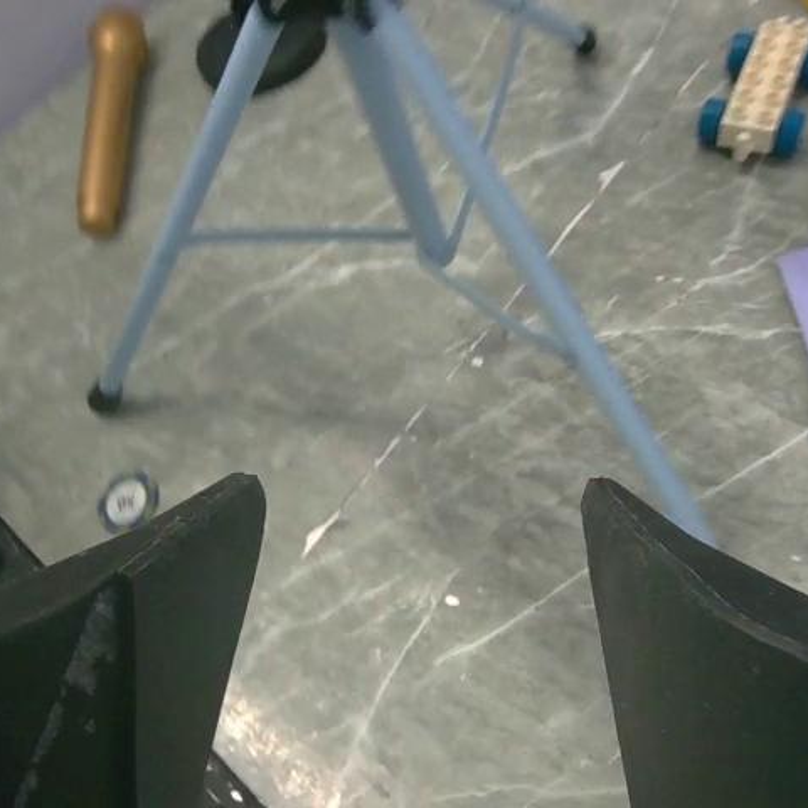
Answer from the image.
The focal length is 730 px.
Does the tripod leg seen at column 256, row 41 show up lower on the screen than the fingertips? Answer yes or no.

no

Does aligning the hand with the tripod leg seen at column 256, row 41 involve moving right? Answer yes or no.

no

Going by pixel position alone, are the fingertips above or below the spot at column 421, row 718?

above

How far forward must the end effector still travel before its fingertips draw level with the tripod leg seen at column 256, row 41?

211 millimetres

